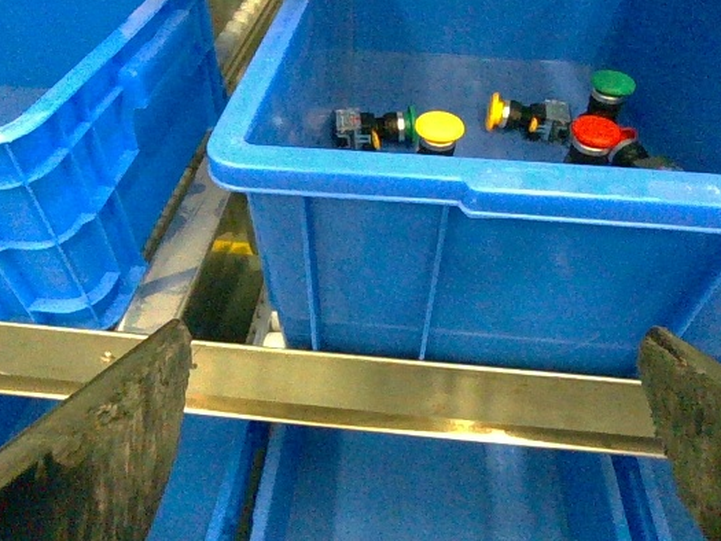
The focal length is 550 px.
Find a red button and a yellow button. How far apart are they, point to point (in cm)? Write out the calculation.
Red button: at (596, 132), depth ≈ 47.8 cm
Yellow button: at (440, 128), depth ≈ 48.6 cm
Difference across the image ≈ 13.6 cm
Depth difference = 48.6 - 47.8 = 0.8 cm
Straight-line distance = √(difference across the image² + depth difference²) = √(13.6² + 0.8²) = 13.6 cm
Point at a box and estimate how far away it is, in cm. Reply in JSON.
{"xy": [499, 253], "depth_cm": 26.3}
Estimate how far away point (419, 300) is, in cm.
29.7
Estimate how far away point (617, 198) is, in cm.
21.8
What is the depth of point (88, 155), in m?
0.319
